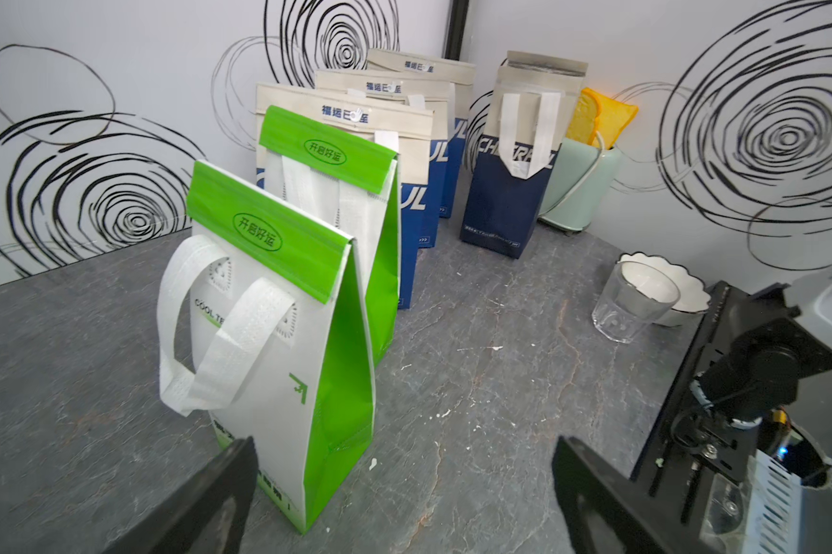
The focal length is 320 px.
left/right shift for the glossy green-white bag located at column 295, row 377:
Left 6.3 cm.
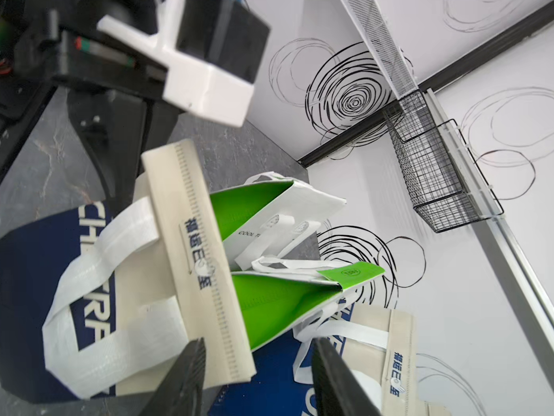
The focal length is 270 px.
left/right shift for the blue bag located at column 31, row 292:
Left 16.2 cm.
